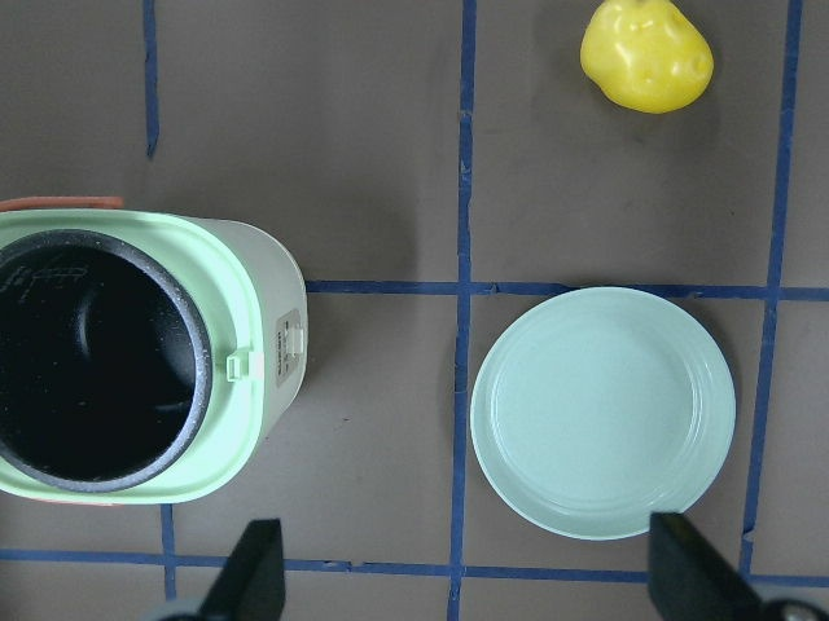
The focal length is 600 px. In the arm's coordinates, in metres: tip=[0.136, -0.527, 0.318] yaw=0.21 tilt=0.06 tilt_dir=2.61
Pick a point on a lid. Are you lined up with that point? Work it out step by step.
Lid: at (602, 395)
Where the gripper would land: (451, 353)
Gap right in the image: about 0.119 m
Gap up in the image: about -0.033 m
Image right, in the arm's axes = (cos(yaw), sin(yaw)) = (cos(0.21), sin(0.21)) = (0.978, 0.208)
Image up, in the arm's axes = (-sin(yaw), cos(yaw)) = (-0.208, 0.978)
Move = gap right * image right + gap up * image up = 0.119 * (0.978, 0.208) + (-0.033) * (-0.208, 0.978) = (0.123, -0.008) m
Target = tip + move = (0.136, -0.527) + (0.123, -0.008) = (0.259, -0.535) m
Distance to move = sqrt(0.123^2 + (-0.008)^2) = 0.123 m
Lined up (within 0.02 m)? 0.123 >= 0.02, so no
